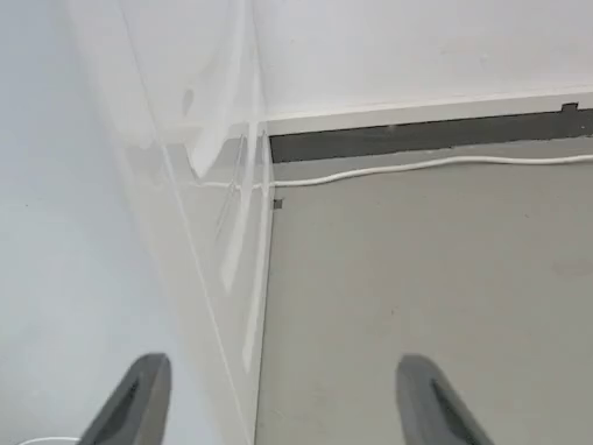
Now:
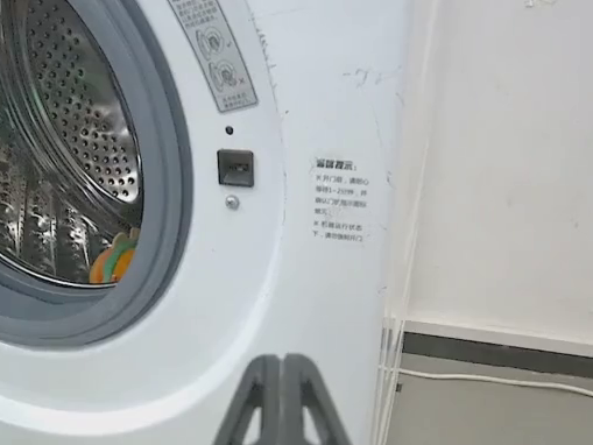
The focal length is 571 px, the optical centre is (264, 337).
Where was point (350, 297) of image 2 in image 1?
out of view
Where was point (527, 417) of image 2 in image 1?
[426, 204]
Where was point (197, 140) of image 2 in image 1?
out of view
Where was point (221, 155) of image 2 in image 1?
out of view
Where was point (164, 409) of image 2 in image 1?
out of view
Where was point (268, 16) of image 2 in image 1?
out of view
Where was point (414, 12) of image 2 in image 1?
out of view
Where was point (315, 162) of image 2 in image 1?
out of view
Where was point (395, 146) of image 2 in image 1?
out of view
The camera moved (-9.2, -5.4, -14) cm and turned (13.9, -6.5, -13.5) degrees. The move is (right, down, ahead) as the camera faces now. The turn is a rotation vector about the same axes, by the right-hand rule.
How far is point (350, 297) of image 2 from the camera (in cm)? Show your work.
Match in image 1: out of view, so can't triangulate
Estimated depth ≈ 34.9 cm
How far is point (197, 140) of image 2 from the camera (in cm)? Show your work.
Match in image 1: out of view, so can't triangulate
Estimated depth ≈ 34.6 cm
